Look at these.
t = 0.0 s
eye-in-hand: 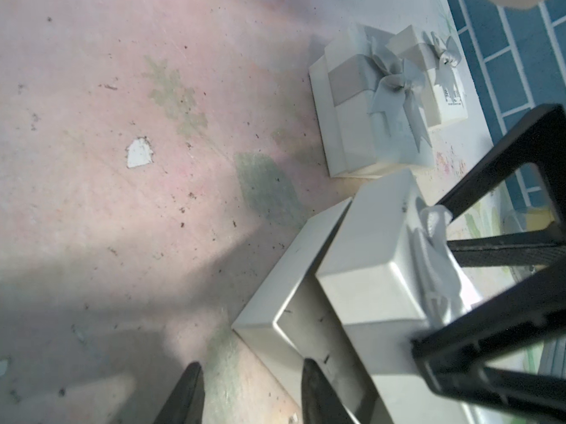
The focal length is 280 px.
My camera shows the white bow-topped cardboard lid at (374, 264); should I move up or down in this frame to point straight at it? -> up
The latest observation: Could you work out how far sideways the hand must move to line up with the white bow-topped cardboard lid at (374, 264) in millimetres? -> right 33
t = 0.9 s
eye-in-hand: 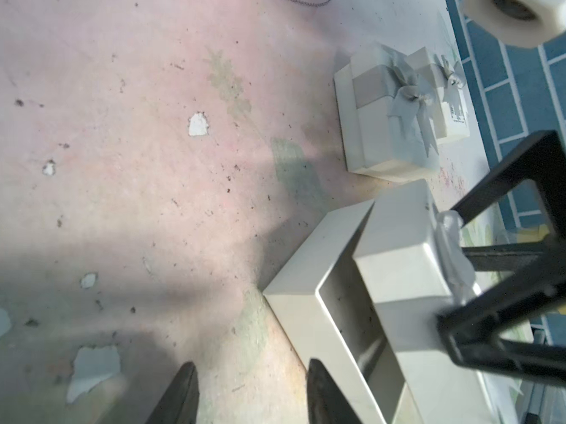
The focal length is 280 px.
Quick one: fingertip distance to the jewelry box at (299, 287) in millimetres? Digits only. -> 33
